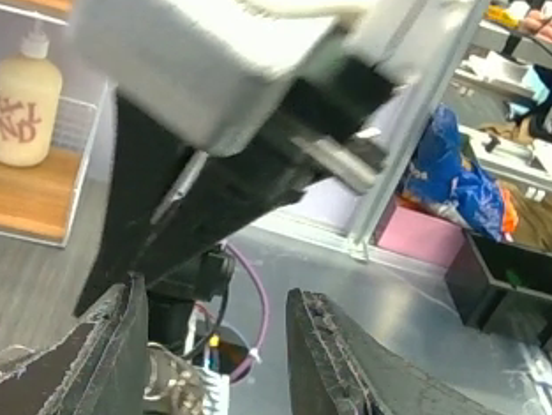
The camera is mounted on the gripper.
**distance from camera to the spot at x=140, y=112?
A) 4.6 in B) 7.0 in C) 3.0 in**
B

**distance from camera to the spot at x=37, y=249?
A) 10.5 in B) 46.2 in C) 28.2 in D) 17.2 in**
C

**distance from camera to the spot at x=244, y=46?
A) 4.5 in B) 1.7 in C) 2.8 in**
A

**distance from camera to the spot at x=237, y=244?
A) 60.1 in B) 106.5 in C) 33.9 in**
C

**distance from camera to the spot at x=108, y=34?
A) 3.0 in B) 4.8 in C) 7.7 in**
B

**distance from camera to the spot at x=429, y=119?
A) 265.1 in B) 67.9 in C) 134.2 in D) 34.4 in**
D

